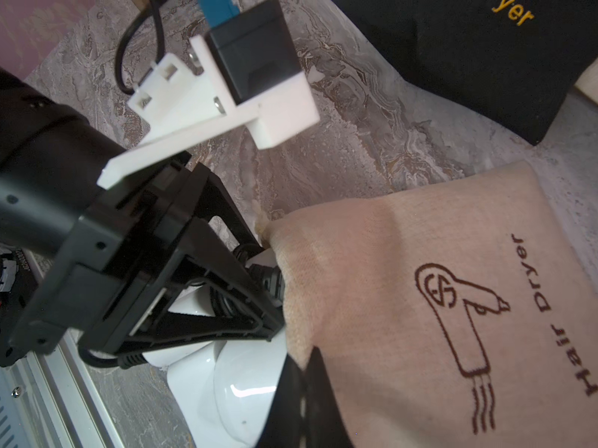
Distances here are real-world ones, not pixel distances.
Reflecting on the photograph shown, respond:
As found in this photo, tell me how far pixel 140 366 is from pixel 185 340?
0.625 ft

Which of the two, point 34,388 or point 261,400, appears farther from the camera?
point 34,388

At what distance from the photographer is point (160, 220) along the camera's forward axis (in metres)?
0.102

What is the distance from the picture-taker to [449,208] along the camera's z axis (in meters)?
0.184

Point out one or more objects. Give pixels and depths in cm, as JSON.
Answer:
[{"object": "glossy white hair dryer", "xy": [228, 384], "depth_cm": 14.7}]

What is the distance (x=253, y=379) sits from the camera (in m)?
0.145

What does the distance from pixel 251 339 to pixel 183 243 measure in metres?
0.073

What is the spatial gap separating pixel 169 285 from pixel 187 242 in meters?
0.019

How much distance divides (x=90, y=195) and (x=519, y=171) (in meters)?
0.287

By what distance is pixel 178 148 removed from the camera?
0.309ft

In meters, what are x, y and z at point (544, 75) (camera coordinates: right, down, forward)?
(0.177, -0.100, 0.179)

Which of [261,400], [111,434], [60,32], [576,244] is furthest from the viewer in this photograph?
[60,32]

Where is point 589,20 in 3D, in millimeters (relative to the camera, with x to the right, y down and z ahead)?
(209, -137, 177)

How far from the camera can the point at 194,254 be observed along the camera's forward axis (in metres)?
0.099

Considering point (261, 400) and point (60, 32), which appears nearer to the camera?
point (261, 400)

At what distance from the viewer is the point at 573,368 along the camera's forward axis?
0.157 meters

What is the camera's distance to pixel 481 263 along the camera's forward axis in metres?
0.170

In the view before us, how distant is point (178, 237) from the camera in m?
0.104
